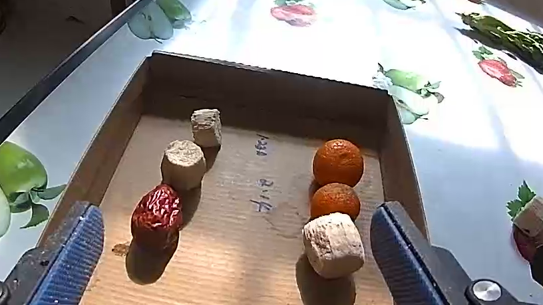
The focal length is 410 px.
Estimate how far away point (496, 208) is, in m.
0.271
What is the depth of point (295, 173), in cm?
28.6
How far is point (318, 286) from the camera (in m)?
0.217
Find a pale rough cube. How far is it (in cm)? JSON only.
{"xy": [333, 249], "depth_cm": 20.7}
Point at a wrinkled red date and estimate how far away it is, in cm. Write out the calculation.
Pixel: (156, 216)
Edges: (134, 209), (181, 223)
Size in pixels = √((181 − 134)² + (223 − 209)²) = 49 px
Actual size ≈ 2.8 cm
Depth = focal length × actual size / size in pixels = 410 × 2.8 / 49 = 23.4 cm
